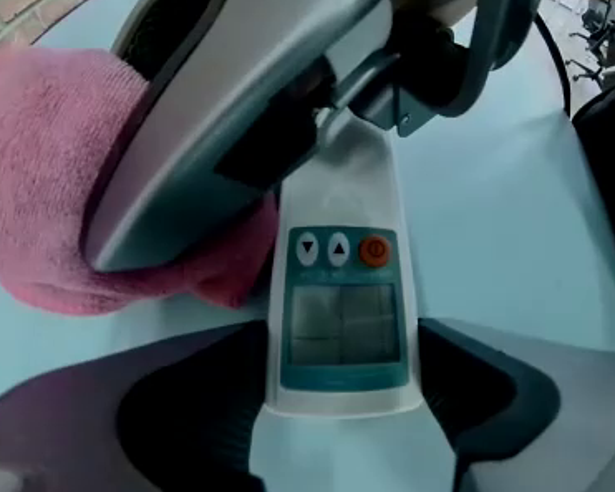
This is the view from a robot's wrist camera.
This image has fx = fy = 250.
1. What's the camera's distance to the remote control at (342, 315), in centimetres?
Approximately 7.1 cm
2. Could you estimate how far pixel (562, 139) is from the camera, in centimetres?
Approximately 14.1 cm
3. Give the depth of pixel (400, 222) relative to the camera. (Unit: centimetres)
Approximately 8.1 cm
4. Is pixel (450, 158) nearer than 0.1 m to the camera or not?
No
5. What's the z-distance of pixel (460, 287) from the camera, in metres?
Approximately 0.112 m
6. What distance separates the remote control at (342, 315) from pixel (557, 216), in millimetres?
Approximately 170 mm
